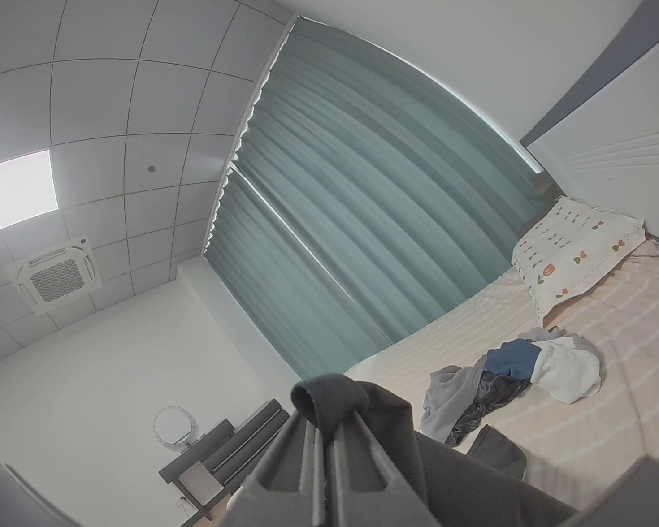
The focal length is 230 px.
The point at (313,183) lies at roughly 1.98 metres from the camera.
Out of the point at (182,272) and the point at (238,134), the one further from the camera is the point at (182,272).
Seen from the camera, the point at (210,385) lies at a depth of 2.52 metres.
When the point at (511,246) and the point at (346,71) are compared by distance to the camera, the closer is the point at (511,246).
The camera is separated from the point at (466,414) by 0.48 metres.
